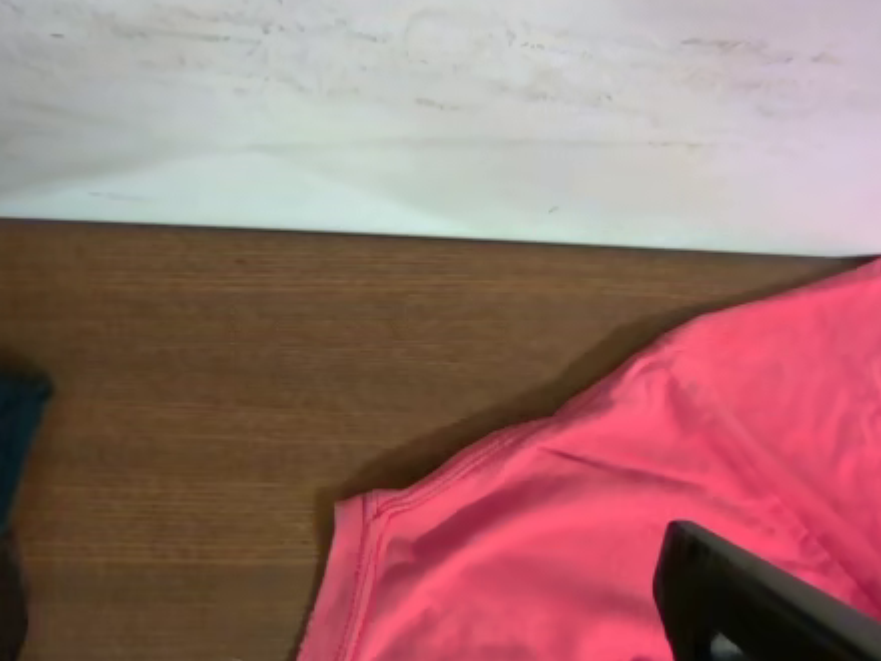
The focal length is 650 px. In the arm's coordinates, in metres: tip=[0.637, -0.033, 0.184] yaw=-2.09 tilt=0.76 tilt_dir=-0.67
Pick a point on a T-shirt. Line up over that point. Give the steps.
T-shirt: at (781, 429)
Where the gripper would land: (278, 537)
Gap right in the picture ~ 0.243 m
Gap up in the picture ~ 0.051 m
Picture right, in the arm's axes = (cos(yaw), sin(yaw)) = (cos(-2.09), sin(-2.09)) = (-0.496, -0.868)
Picture up, in the arm's axes = (-sin(yaw), cos(yaw)) = (0.868, -0.496)
Move = gap right * picture right + gap up * picture up = 0.243 * (-0.496, -0.868) + 0.051 * (0.868, -0.496) = (-0.076, -0.236) m
Goal = tip + move = (0.637, -0.033) + (-0.076, -0.236) = (0.561, -0.269) m
Distance to move = sqrt((-0.076)**2 + (-0.236)**2) = 0.248 m
Lined up before moving (within 0.02 m)? 0.248 >= 0.02, so no
